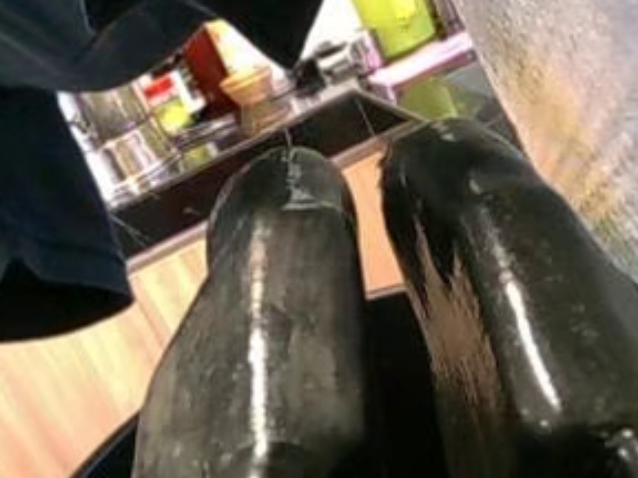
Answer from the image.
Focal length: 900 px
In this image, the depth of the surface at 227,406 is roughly 6.0 cm.
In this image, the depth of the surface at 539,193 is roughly 7.7 cm.
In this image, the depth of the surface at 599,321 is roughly 6.4 cm.
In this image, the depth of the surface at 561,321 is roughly 6.4 cm.
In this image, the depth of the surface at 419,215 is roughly 8.2 cm.
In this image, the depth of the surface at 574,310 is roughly 6.5 cm.
